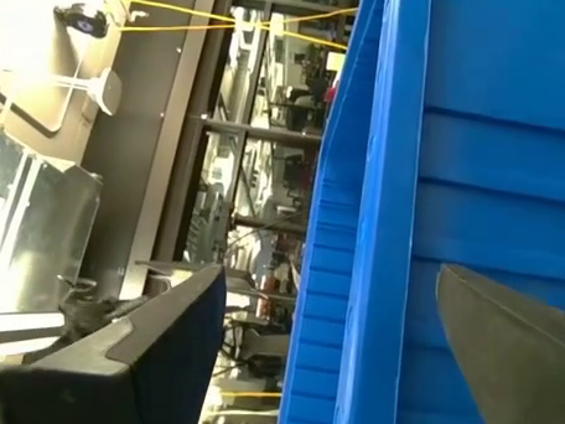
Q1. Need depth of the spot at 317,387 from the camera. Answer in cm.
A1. 52.3 centimeters

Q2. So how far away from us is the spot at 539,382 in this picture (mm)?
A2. 66 millimeters

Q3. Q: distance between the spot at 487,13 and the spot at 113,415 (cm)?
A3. 19.7 centimeters

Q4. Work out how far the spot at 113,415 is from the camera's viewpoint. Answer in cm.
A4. 5.4 centimeters

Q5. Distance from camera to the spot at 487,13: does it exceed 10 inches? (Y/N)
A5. N

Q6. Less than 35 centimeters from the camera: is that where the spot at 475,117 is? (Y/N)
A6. Y

